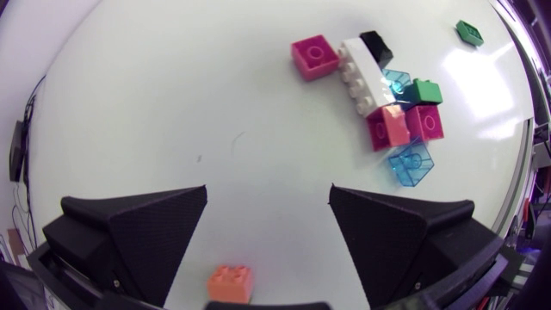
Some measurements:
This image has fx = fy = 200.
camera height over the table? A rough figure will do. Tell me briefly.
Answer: It's 160 mm up.
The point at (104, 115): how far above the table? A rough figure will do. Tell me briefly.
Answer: Its height is 0 mm.
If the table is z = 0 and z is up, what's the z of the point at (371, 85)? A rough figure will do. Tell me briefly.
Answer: Its height is 31 mm.
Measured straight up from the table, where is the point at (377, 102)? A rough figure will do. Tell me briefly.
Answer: Its height is 31 mm.
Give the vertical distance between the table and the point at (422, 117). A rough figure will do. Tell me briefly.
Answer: It's 21 mm up.
